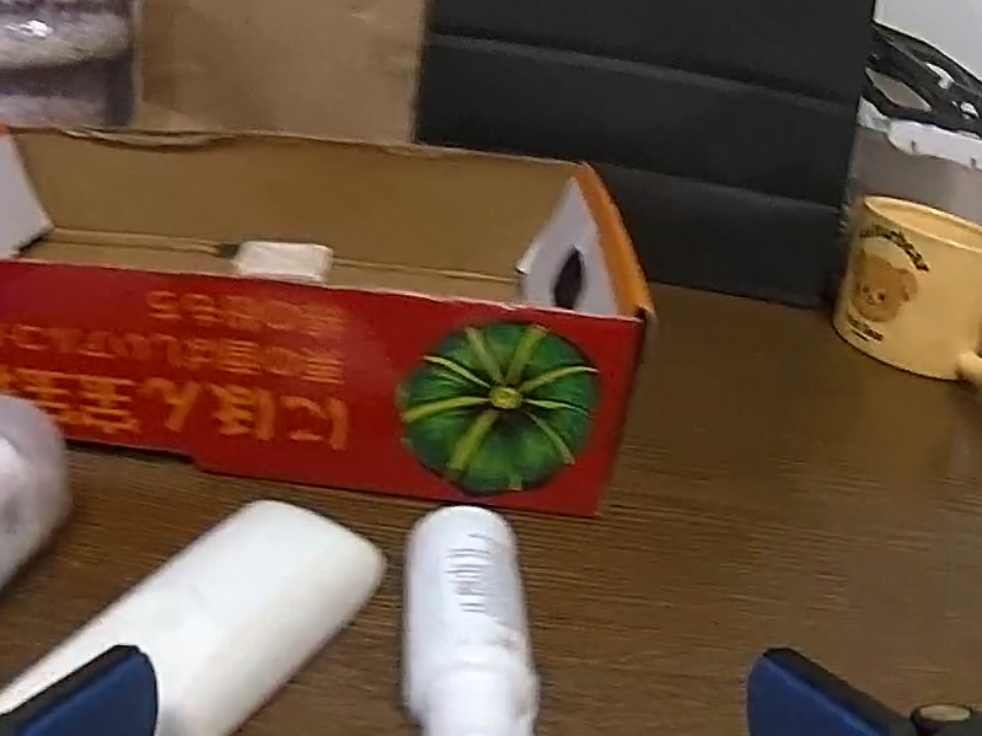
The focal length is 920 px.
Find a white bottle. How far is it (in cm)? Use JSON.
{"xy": [465, 629], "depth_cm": 20.4}
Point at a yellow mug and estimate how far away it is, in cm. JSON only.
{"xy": [929, 291], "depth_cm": 43.4}
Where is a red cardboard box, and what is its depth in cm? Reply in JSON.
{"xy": [465, 347], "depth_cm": 26.6}
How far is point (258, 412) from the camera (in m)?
0.281
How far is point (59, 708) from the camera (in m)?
0.102
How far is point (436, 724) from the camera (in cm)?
18.8
